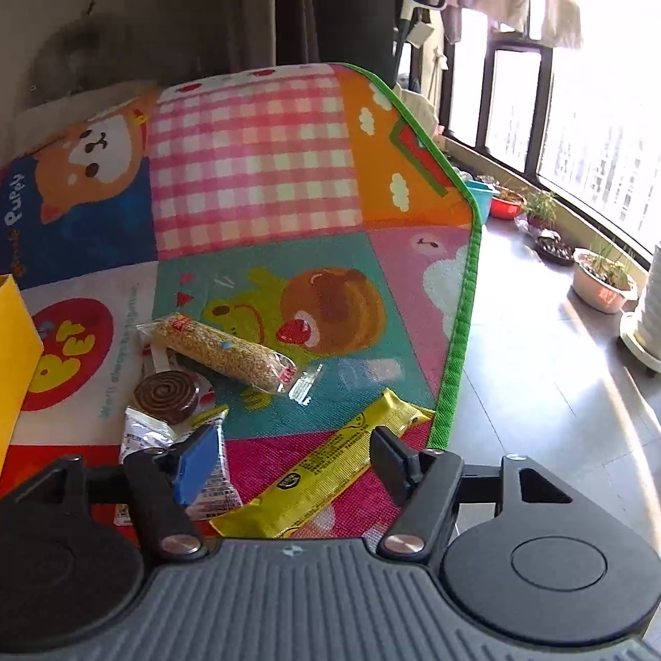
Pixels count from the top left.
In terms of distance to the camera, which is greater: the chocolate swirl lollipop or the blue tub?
the blue tub

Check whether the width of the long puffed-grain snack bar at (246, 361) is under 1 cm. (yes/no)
no

